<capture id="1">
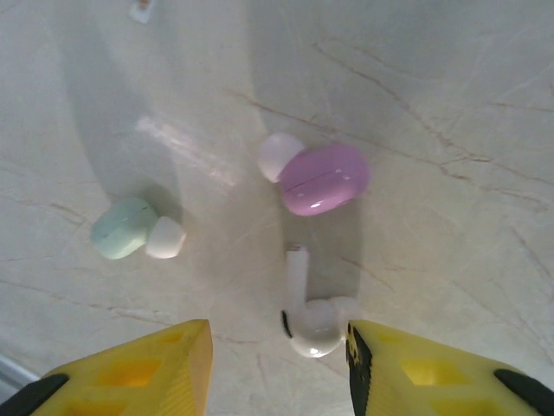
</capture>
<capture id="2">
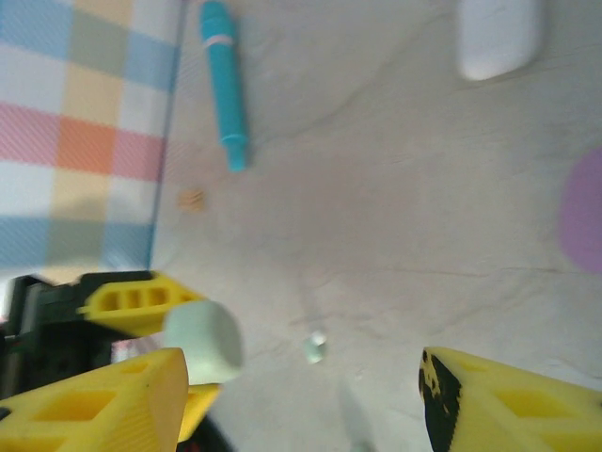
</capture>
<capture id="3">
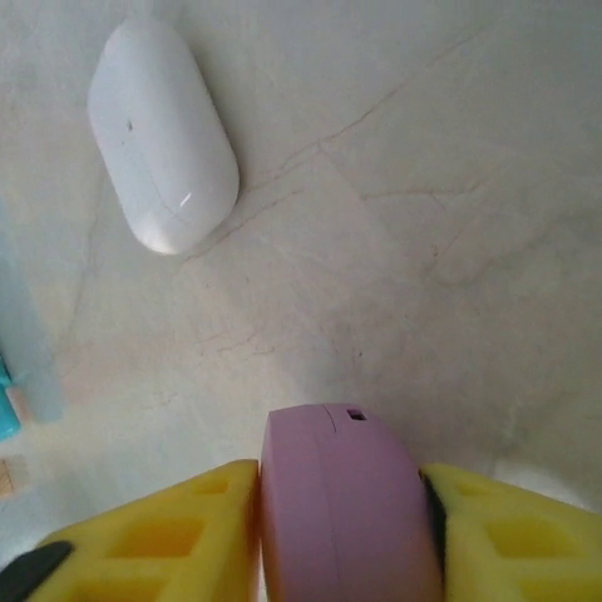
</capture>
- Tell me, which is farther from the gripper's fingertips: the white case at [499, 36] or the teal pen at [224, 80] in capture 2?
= teal pen
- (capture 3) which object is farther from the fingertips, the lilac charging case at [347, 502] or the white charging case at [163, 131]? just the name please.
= white charging case
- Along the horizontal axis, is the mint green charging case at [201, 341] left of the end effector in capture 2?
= Yes
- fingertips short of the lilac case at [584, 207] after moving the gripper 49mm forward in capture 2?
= Yes
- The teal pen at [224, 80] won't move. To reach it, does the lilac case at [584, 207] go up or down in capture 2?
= up
